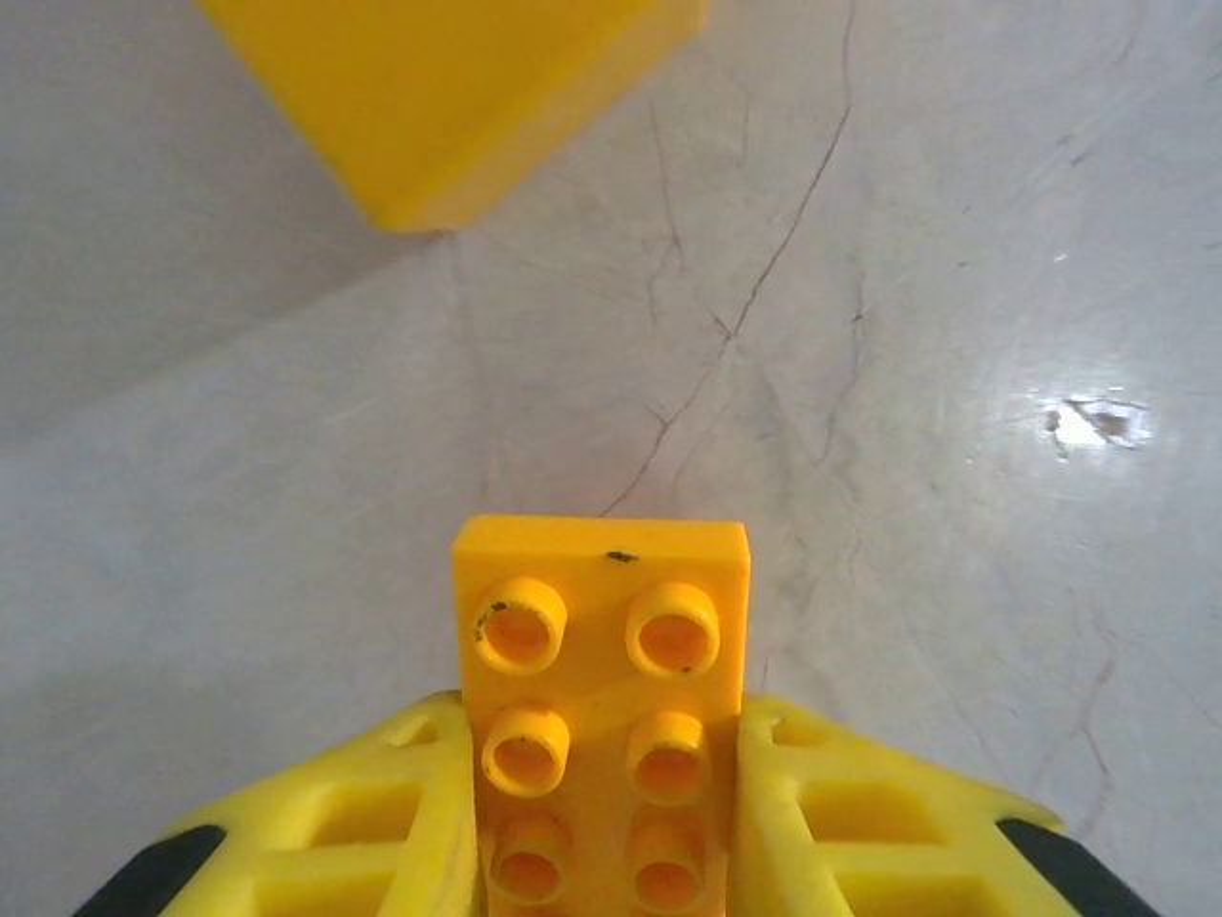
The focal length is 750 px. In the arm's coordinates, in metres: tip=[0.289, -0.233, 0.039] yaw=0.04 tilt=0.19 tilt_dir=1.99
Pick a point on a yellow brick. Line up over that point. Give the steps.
Yellow brick: at (602, 629)
Where the gripper would land: (606, 744)
Offset right in the image ≈ 0.001 m
Offset up in the image ≈ 0.021 m
Image right, in the arm's axes = (cos(yaw), sin(yaw)) = (cos(0.04), sin(0.04)) = (0.999, 0.040)
Image up, in the arm's axes = (-sin(yaw), cos(yaw)) = (-0.040, 0.999)
Move = offset right * image right + offset up * image up = 0.001 * (0.999, 0.040) + 0.021 * (-0.040, 0.999) = (0.000, 0.021) m
Goal = tip + move = (0.289, -0.233) + (0.000, 0.021) = (0.289, -0.212) m
Distance to move = sqrt(0.000^2 + 0.021^2) = 0.021 m
Already lined up (within 0.02 m)? 0.021 >= 0.02, so no
